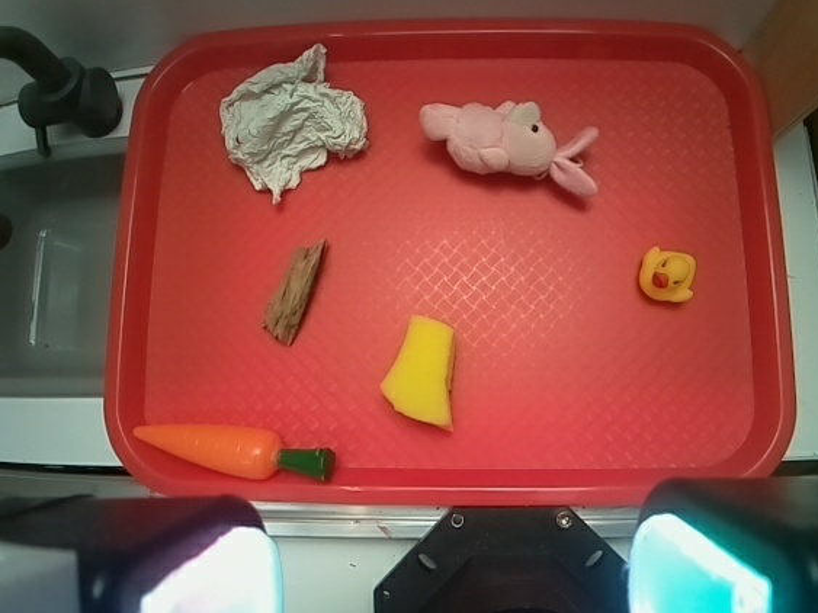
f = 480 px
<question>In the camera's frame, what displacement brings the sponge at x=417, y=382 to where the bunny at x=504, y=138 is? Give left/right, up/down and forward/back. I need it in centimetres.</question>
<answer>4.9 centimeters to the right, 13.9 centimeters up, 0.9 centimeters forward</answer>
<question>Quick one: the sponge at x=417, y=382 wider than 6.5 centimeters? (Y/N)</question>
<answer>N</answer>
